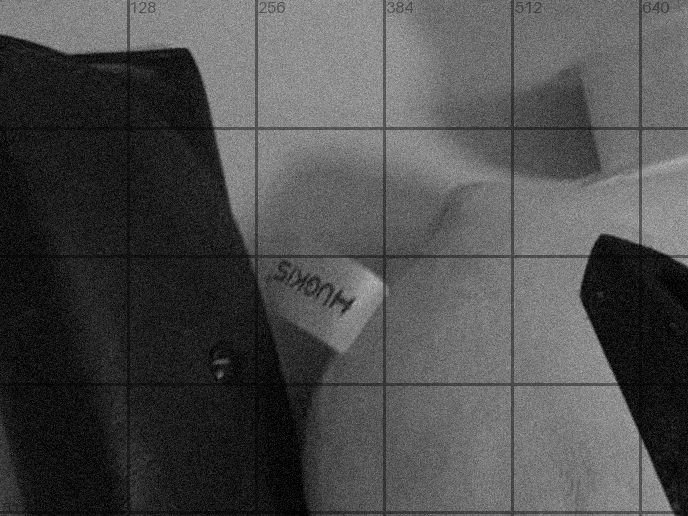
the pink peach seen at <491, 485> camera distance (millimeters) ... 213
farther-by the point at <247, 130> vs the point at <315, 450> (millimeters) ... 48
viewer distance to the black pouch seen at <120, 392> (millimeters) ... 216
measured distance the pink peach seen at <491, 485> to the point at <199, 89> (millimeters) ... 125
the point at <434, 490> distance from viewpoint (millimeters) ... 215
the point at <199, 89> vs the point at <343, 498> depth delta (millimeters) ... 39
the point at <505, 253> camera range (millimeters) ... 239
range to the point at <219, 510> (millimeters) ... 226
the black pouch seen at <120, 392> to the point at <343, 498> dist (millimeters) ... 55
